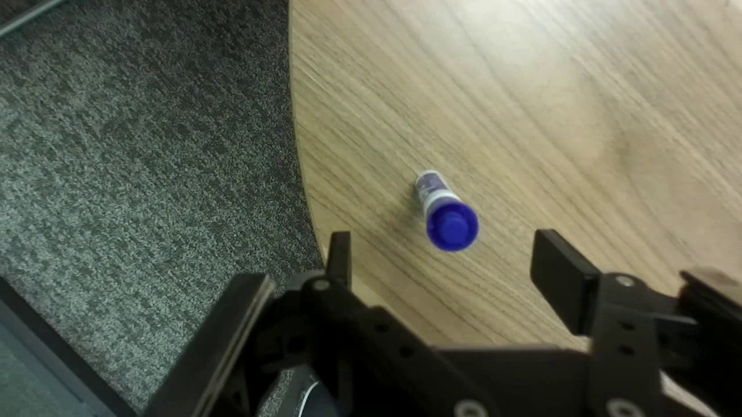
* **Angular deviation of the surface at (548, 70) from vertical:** 90°
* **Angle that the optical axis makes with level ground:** 79°
